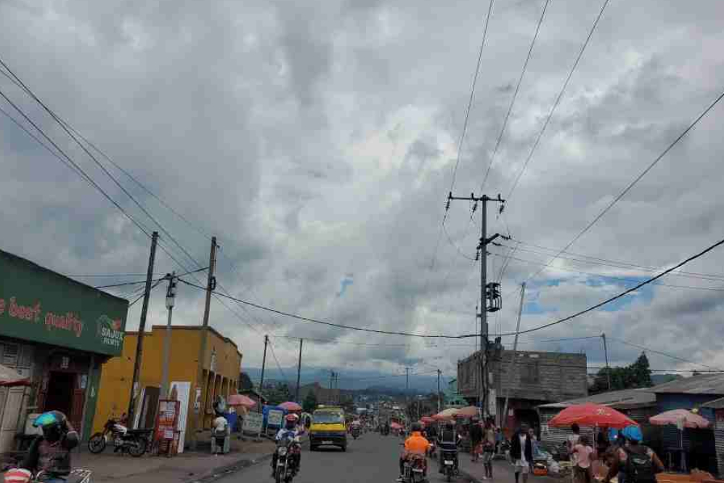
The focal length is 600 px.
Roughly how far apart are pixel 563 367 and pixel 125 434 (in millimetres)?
36988

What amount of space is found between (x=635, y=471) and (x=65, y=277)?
58.7 ft

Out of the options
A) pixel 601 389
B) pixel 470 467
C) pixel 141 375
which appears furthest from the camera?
pixel 601 389

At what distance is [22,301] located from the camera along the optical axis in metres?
17.4

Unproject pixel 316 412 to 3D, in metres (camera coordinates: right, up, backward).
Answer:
(-2.31, -8.76, -30.90)

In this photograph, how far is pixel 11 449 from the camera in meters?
17.5

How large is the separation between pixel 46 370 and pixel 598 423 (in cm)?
1678

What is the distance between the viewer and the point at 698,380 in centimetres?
2492

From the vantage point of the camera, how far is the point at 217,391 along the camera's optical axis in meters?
42.2

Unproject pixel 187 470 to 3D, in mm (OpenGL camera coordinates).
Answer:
(-5051, -6631, -17497)

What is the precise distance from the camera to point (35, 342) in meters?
18.3

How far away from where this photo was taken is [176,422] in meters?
21.9

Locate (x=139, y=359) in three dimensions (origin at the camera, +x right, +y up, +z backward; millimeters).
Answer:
(-8991, -4742, -24297)

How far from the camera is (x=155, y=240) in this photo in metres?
24.8

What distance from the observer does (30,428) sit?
17.7 meters

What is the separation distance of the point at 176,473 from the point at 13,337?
19.9ft

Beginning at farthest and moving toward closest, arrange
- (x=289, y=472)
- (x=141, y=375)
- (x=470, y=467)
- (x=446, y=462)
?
(x=141, y=375)
(x=470, y=467)
(x=446, y=462)
(x=289, y=472)

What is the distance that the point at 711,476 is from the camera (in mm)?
14877

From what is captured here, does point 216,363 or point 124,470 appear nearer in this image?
point 124,470

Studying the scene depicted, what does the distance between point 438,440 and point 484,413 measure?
9.95 metres

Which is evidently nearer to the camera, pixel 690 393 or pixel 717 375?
pixel 690 393

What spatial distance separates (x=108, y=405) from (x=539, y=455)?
2503 cm
